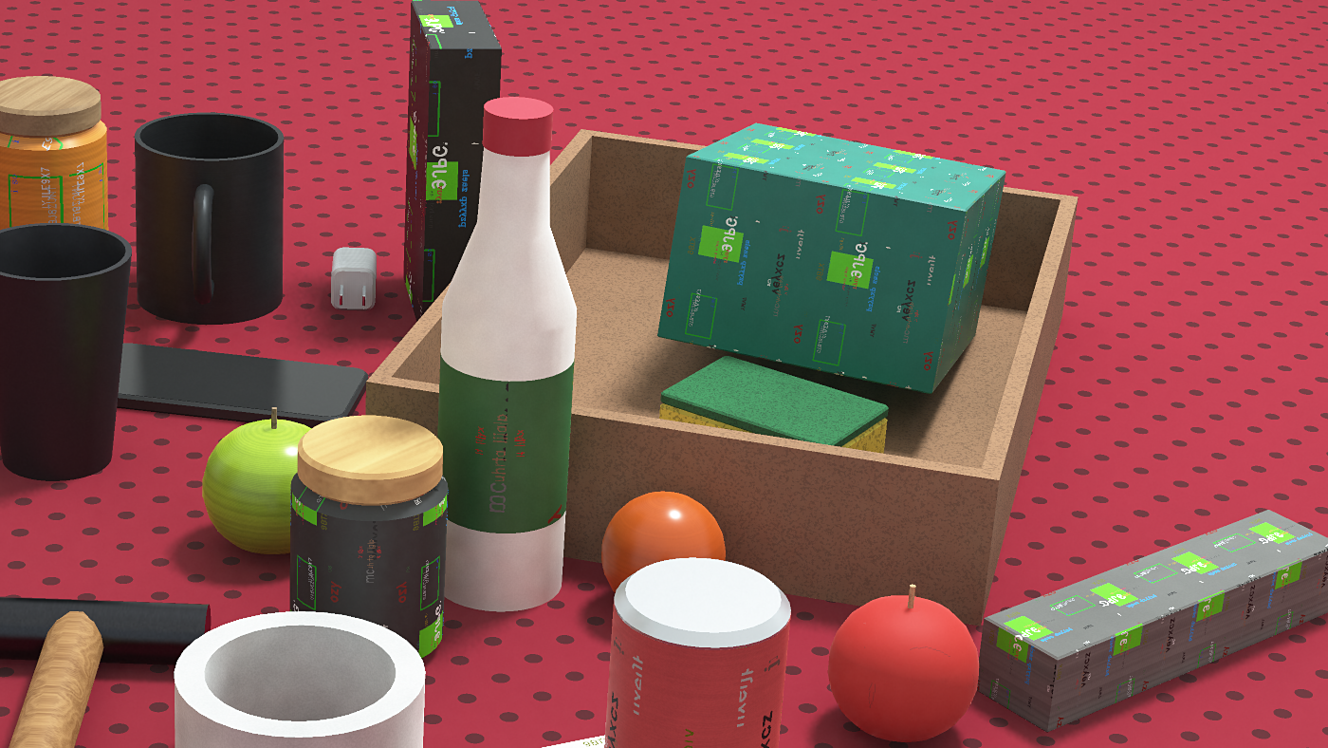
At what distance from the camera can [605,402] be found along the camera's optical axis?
145.2 cm

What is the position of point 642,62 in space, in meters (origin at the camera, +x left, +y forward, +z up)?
(0.016, 2.025, 0.232)

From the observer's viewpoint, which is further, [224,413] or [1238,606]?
[224,413]

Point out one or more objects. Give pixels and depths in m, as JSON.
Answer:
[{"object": "bottle", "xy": [507, 377], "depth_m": 1.193}, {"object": "charger", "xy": [354, 279], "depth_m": 1.543}]

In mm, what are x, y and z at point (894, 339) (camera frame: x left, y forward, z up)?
(-119, 1405, 18)

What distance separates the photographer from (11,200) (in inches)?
55.89

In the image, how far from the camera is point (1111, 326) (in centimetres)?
160.5

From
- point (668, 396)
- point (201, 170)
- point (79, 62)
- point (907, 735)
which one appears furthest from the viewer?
point (79, 62)

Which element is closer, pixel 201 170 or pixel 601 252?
pixel 201 170

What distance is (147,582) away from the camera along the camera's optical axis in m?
1.244

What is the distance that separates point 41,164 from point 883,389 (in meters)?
0.466

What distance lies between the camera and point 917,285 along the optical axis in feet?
4.581

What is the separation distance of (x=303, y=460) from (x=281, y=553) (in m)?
0.123

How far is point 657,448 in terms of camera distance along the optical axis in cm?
125.9

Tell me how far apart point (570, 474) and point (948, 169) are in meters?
0.353

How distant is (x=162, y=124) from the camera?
1.540 metres

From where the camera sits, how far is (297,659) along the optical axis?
112.5cm

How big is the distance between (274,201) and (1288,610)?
0.605 metres
